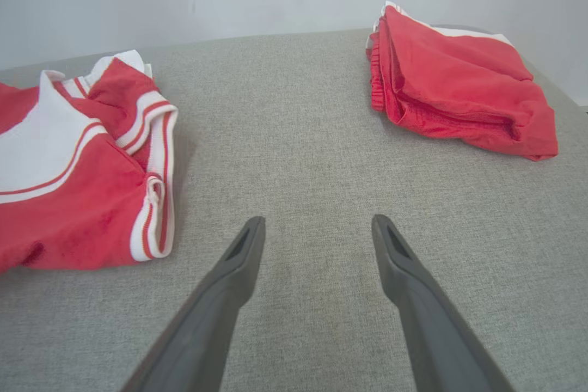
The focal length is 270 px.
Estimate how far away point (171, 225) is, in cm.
17.3
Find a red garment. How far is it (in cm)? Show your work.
Location: (456, 91)
Opposite edges: (369, 58), (553, 112)
Span in the image = sqrt((553 - 369)^2 + (112 - 58)^2) = 192 px
Physical span ≈ 15.6 cm
Depth = focal length * physical span / span in the image = 270 * 15.6 / 192 = 21.9 cm
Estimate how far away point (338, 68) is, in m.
0.28
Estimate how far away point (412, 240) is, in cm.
17.5
